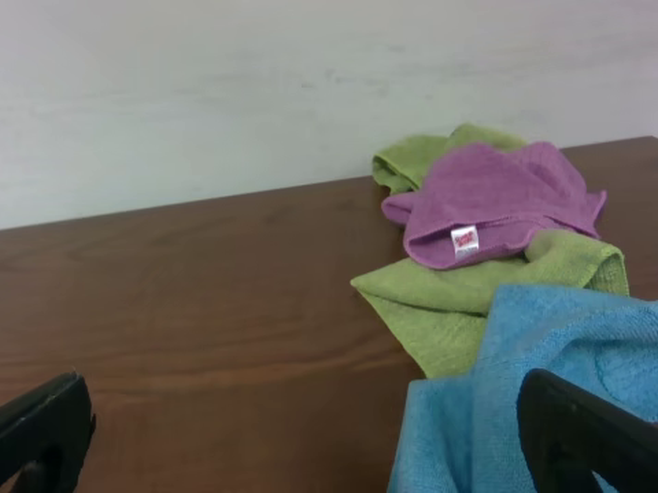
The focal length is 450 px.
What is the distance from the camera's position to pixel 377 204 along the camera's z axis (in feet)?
1.777

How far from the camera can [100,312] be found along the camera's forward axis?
0.402 metres

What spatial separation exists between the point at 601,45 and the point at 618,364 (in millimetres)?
466

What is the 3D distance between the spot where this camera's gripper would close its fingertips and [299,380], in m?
0.231

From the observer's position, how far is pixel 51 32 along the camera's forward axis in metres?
0.492

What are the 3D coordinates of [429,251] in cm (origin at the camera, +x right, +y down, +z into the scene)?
(8.2, 0.4, 37.2)

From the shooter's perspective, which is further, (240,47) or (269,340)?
(240,47)

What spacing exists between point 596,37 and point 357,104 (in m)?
0.305

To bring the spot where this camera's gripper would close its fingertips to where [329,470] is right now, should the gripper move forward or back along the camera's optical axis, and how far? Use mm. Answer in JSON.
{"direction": "forward", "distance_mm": 163}

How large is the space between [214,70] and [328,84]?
0.140 metres

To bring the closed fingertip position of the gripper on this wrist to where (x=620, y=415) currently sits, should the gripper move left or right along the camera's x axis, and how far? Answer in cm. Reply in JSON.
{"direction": "right", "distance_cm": 5.4}

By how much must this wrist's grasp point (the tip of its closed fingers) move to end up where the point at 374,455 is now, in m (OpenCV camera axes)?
(0.034, 0.089, 0.169)

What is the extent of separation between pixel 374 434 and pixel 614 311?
0.500ft

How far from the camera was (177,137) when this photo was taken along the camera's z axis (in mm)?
564

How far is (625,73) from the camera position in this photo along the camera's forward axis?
1.947 ft

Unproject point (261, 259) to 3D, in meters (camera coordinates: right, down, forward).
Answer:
(-0.071, 0.014, 0.459)

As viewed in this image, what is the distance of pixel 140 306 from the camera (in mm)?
408

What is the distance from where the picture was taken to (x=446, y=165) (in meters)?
0.435

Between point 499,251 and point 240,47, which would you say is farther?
point 240,47

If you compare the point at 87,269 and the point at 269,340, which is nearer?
the point at 269,340

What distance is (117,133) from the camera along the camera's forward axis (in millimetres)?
553

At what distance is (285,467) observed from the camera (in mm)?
261

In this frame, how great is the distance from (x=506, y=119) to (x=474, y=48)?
10.7 cm

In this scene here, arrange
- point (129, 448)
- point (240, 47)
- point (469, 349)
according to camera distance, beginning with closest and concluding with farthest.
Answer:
point (129, 448) < point (469, 349) < point (240, 47)

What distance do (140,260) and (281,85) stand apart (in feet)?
0.887

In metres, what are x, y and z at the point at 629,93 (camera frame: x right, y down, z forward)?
(0.394, -0.201, 0.608)

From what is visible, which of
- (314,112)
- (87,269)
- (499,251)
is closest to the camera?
(499,251)
